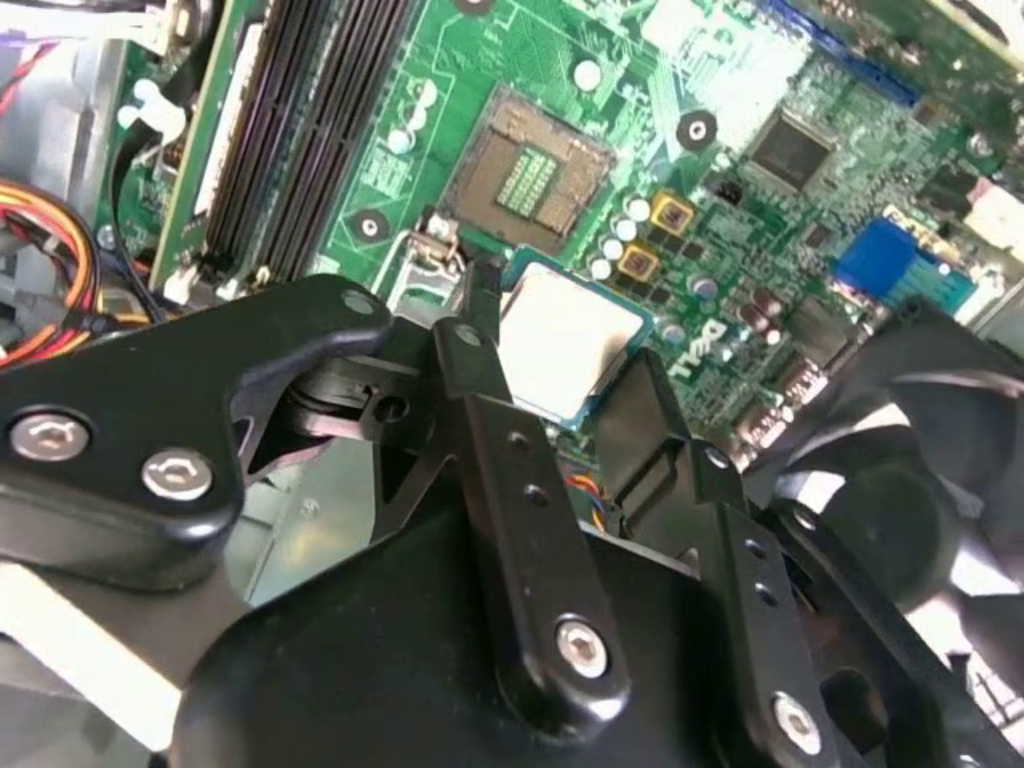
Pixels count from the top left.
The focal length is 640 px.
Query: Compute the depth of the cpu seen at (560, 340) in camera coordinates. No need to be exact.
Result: 148 mm
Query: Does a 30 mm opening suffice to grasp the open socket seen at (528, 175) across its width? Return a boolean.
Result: false
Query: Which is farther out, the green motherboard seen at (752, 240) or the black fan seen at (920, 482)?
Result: the green motherboard
